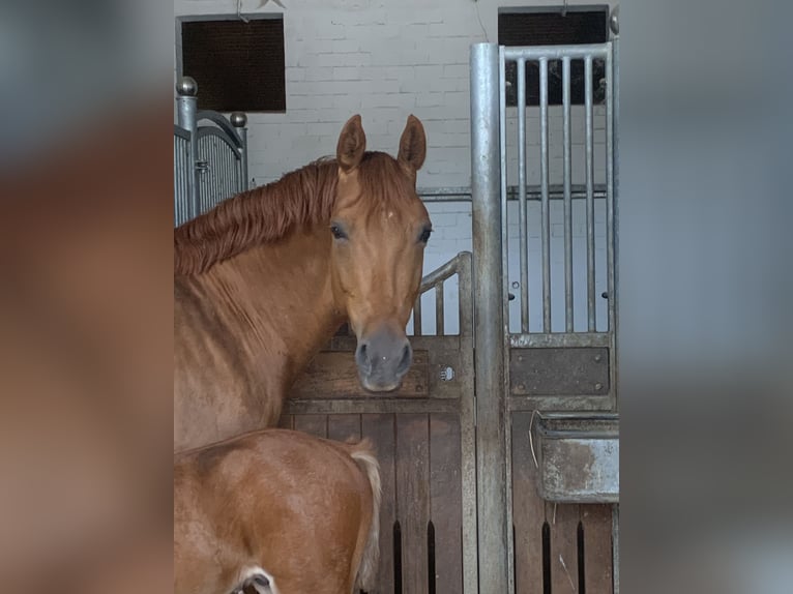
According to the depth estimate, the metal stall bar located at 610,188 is 10.1 ft from the camera.
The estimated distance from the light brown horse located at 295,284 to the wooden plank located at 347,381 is 1.5 ft.
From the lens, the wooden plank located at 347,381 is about 10.4 ft away.
